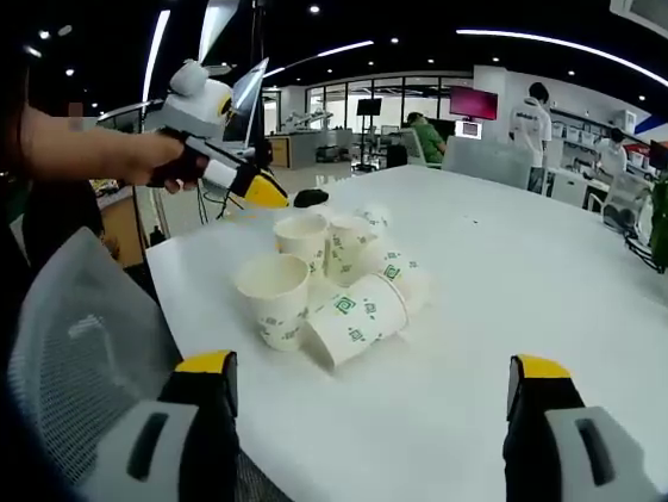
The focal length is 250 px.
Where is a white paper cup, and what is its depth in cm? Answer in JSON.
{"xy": [382, 258], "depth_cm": 30.1}
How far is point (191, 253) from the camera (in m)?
0.399
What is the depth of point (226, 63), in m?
3.493
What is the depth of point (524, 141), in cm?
189.4
